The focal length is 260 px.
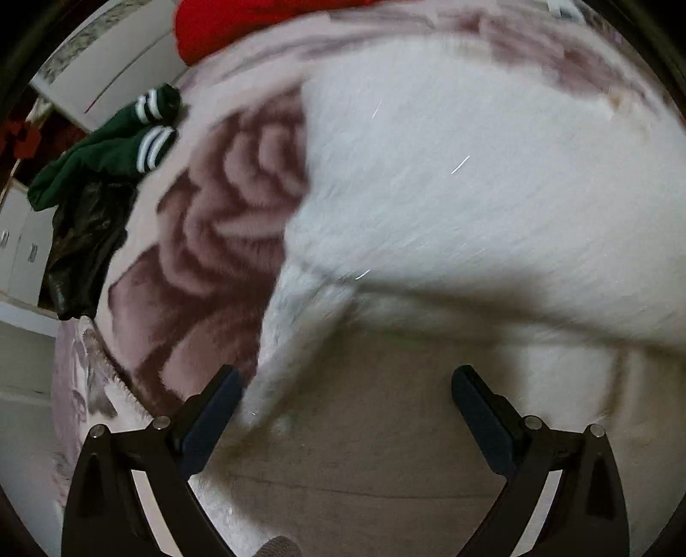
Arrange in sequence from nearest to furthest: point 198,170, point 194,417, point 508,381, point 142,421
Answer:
1. point 194,417
2. point 508,381
3. point 142,421
4. point 198,170

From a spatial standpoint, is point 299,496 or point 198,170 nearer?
point 299,496

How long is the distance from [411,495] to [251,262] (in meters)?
0.149

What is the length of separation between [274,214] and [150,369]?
145 mm

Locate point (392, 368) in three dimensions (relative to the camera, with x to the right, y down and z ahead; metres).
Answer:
(0.021, 0.032, 0.110)

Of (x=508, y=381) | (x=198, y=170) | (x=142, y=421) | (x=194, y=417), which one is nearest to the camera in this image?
(x=194, y=417)

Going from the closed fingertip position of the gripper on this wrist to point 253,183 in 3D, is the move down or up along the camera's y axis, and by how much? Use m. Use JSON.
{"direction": "up", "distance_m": 0.115}

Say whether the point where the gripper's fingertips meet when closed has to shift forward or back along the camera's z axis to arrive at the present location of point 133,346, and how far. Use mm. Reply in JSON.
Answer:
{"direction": "forward", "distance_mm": 31}

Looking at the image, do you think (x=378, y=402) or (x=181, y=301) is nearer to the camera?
(x=378, y=402)

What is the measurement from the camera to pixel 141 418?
14.2 cm

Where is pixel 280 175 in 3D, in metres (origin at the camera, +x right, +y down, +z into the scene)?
(-0.044, -0.082, 0.163)

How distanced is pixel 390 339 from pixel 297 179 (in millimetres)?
116

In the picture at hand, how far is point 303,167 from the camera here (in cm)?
15.9

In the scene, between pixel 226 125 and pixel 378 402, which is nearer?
pixel 378 402

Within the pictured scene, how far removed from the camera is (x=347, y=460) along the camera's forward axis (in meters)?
0.102

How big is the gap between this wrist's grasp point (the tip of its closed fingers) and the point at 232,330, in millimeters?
65

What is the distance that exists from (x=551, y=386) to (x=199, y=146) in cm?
34.1

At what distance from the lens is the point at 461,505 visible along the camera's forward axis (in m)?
0.081

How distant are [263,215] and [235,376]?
101 millimetres

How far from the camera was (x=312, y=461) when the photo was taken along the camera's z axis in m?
0.106

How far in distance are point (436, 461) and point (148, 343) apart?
0.662ft

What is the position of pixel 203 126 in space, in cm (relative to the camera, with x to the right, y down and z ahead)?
(-16.3, -19.6, 22.6)

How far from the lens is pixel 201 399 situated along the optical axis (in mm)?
79

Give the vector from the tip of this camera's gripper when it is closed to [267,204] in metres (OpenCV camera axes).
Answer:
(-0.049, -0.093, 0.027)

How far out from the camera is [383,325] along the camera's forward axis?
0.384 ft

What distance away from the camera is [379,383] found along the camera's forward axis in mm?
110

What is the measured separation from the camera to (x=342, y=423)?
0.356 feet
